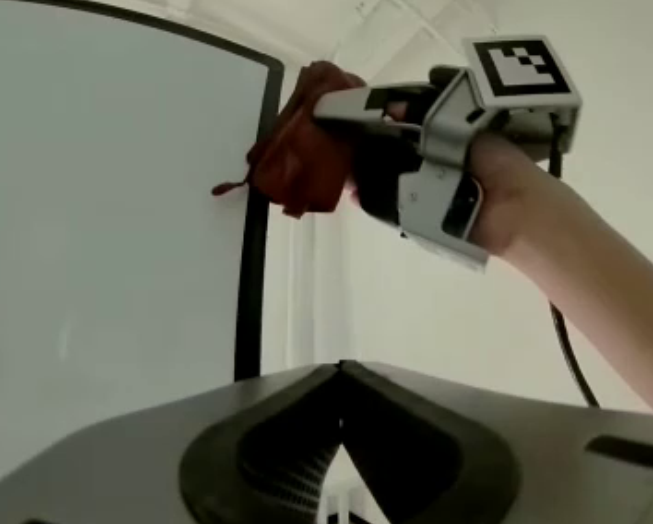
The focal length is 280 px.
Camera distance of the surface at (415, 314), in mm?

The surface at (415, 314) sits about 1607 mm away.

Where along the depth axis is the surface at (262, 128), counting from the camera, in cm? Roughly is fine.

Roughly 27 cm from the viewpoint.

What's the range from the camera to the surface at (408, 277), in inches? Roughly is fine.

The surface at (408, 277) sits about 67 in away.

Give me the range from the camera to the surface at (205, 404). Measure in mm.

The camera is 80 mm from the surface at (205, 404).

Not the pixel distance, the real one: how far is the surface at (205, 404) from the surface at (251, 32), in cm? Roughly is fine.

Approximately 265 cm.

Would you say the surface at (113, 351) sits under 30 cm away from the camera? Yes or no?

yes

